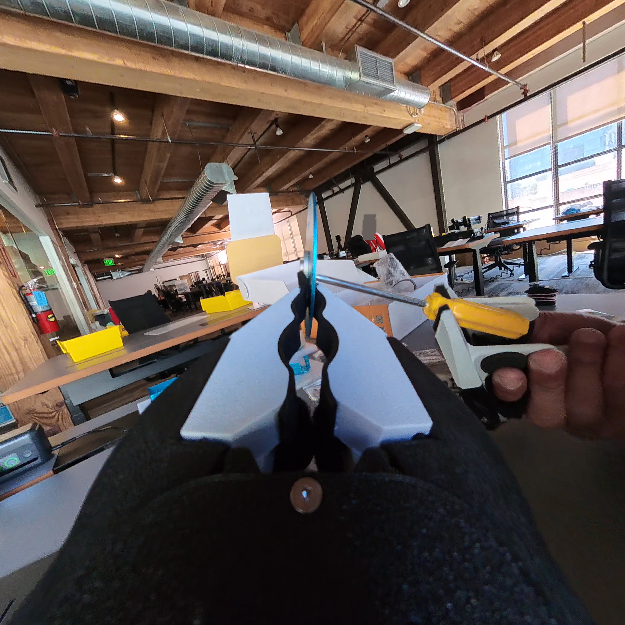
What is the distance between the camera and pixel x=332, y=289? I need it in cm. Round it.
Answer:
86 centimetres.
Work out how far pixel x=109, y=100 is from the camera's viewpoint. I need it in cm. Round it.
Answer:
331 centimetres.
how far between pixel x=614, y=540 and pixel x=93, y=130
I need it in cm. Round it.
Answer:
569 centimetres.
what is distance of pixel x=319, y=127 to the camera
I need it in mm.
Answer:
4556 millimetres.
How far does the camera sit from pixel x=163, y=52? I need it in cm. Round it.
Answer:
227 centimetres.
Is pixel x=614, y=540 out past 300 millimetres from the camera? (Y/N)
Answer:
N.
